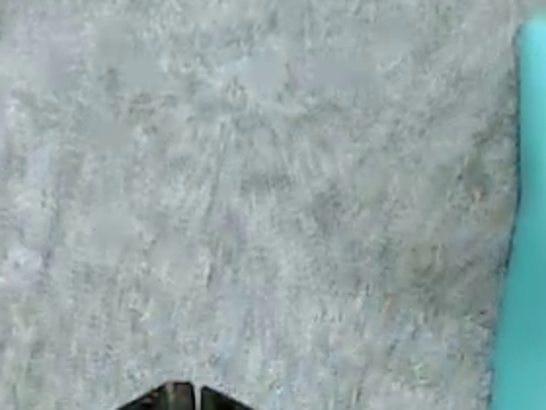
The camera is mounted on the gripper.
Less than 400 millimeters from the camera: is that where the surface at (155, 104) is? Yes
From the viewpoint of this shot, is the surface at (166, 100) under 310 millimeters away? Yes
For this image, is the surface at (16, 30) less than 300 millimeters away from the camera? Yes
